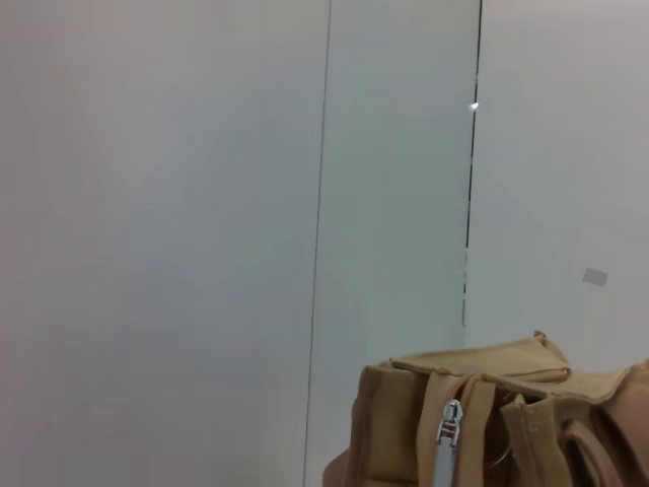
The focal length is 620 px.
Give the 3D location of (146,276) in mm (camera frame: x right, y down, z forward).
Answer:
(-144, 25, 520)

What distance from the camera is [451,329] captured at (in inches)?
38.93

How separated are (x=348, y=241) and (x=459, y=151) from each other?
340mm

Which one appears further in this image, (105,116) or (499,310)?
(499,310)

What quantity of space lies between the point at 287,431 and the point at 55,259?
314 millimetres

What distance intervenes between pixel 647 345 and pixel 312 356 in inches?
19.17

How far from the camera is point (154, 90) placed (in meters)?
0.523

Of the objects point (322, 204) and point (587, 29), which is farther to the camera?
point (587, 29)

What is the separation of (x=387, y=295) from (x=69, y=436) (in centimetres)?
45.8

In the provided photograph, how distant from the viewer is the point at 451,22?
0.951m

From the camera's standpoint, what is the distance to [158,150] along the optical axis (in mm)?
527

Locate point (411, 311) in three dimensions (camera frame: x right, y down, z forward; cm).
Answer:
(13.3, 9.4, 88.1)

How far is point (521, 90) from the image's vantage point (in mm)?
975

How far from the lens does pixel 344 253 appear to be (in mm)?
746

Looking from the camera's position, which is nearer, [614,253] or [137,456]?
[137,456]

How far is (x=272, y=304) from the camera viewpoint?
0.641 meters

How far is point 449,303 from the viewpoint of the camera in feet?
3.218

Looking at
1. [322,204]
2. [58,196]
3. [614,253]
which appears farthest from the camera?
[614,253]

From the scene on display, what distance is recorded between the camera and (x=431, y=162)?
0.920 meters

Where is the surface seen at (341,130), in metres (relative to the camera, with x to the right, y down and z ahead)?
(0.028, -0.138, 0.737)

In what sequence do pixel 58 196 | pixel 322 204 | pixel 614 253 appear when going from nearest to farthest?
pixel 58 196 < pixel 322 204 < pixel 614 253

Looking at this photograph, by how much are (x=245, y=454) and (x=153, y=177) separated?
11.15 inches

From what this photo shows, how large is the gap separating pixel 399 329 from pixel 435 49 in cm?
41.4
